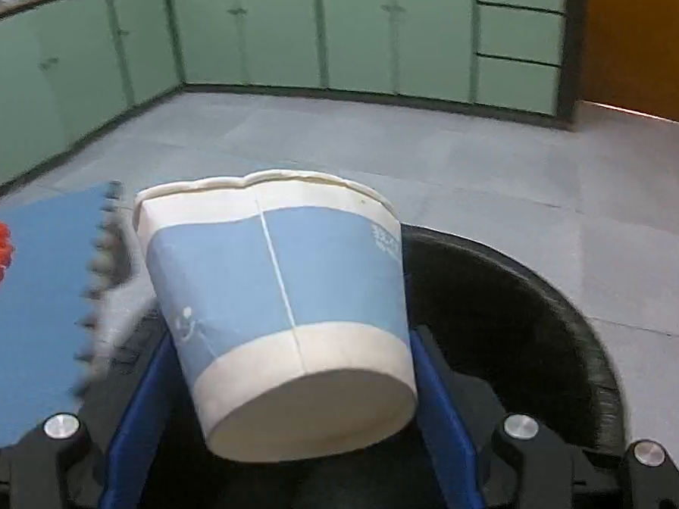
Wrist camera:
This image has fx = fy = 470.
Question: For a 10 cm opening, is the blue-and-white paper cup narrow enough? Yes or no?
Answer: yes

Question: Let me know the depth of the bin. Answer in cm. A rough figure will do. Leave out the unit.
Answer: 28

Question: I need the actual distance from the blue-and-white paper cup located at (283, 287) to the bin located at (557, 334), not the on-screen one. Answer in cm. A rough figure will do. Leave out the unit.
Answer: 27

